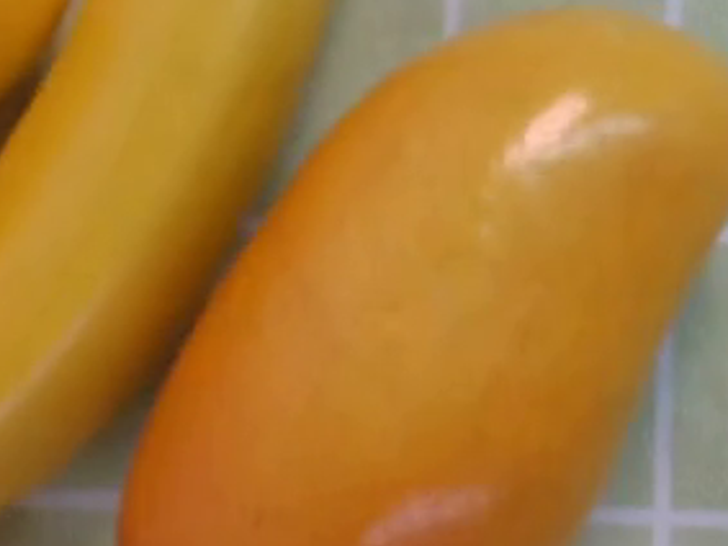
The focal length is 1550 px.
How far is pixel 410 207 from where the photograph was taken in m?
0.231

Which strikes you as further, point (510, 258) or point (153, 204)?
point (153, 204)

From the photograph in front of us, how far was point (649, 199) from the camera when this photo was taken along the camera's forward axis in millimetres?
234

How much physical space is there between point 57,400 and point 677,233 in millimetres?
102

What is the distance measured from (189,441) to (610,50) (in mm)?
89

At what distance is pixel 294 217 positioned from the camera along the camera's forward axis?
24.5 cm

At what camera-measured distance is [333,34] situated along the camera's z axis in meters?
0.283

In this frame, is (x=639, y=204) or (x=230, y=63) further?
(x=230, y=63)

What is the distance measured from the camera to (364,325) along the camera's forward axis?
0.228 m

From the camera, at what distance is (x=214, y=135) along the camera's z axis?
25.6 cm

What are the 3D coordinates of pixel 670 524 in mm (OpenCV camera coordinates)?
(53, 44, 269)

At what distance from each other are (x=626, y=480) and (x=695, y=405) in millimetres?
18

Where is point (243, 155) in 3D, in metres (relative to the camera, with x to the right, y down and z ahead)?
(-0.020, -0.020, 0.262)

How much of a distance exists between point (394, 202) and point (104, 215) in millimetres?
50

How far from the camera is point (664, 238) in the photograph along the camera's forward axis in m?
0.238

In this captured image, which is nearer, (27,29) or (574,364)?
(574,364)

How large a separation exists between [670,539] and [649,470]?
0.040 feet

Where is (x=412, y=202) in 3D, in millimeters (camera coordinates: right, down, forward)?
(7, -11, 231)

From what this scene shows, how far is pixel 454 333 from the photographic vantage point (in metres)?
0.226

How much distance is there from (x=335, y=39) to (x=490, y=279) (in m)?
0.076

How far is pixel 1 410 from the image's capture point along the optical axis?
9.90 inches
